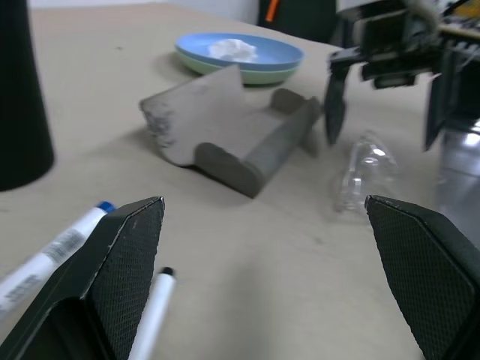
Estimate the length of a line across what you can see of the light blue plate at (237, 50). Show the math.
Actual span ~ 17.7 cm
Opposite edges: (176, 42), (300, 59)
Span in the image = sqrt((300 - 176)**2 + (59 - 42)**2) = 125 px
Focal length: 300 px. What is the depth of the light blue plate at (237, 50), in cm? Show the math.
Distance = focal length * actual span / span in the image = 300 * 17.7 / 125 = 42.5 cm
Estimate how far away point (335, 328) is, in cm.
14.2
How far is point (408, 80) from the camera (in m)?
0.25
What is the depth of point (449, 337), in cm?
6.1
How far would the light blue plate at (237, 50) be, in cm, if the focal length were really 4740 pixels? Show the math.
Distance = focal length * actual span / span in the image = 4740 * 17.7 / 125 = 671.2 cm
